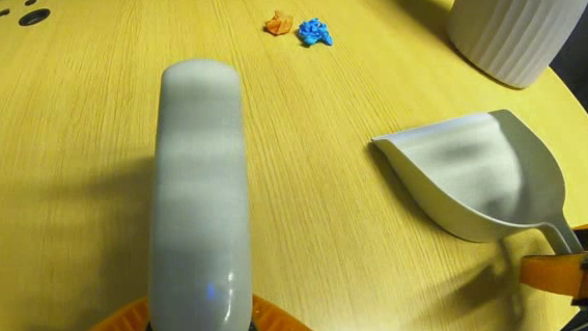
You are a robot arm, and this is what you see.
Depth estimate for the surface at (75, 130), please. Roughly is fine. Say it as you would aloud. Two hundred fifty-one millimetres.
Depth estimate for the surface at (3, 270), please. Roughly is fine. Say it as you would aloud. One hundred sixty-four millimetres.
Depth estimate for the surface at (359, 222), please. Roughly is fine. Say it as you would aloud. Two hundred sixty-five millimetres.
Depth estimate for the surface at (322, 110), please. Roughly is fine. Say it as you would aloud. Three hundred thirty-one millimetres.
